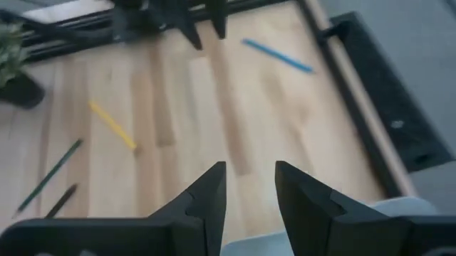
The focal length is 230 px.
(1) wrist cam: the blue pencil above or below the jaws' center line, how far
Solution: 56 mm up
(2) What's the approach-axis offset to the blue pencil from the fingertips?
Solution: 441 mm
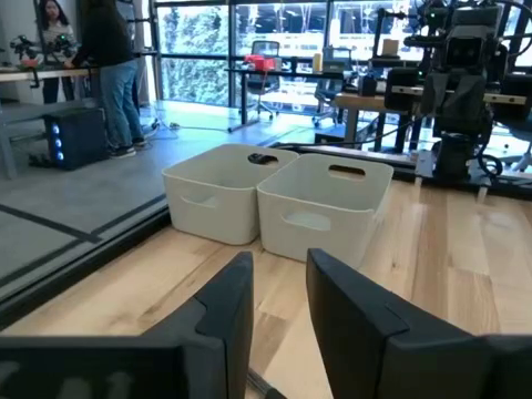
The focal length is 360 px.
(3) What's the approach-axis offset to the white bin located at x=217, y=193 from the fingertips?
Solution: 314 mm
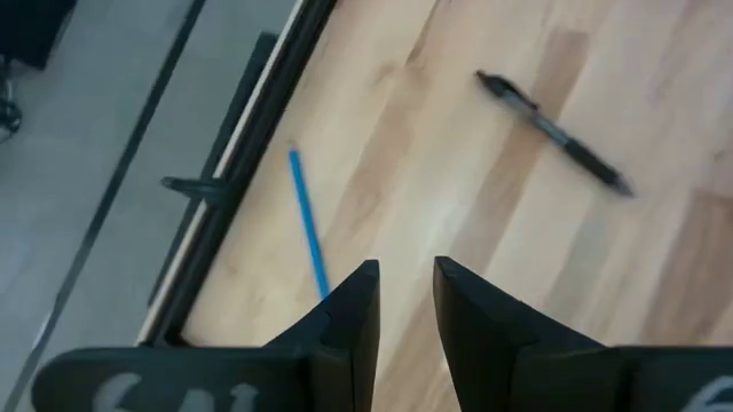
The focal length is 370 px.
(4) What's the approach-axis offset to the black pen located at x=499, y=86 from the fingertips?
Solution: 203 mm
